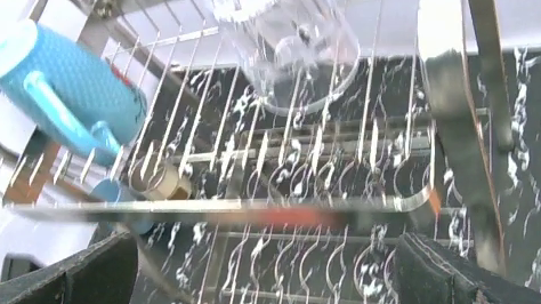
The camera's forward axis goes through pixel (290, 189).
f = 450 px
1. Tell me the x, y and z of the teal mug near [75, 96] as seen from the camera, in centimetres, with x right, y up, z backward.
(-16.4, 7.1, -34.1)
